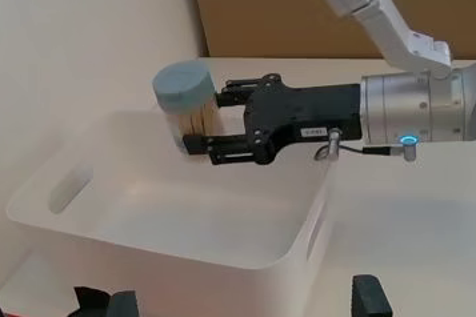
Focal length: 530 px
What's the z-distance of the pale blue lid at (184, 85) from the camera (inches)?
approx. 17.3 inches

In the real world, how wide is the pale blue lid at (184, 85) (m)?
approx. 0.050 meters

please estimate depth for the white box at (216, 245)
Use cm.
approx. 58.4 centimeters

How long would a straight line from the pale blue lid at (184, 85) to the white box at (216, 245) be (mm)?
approx. 222 millimeters

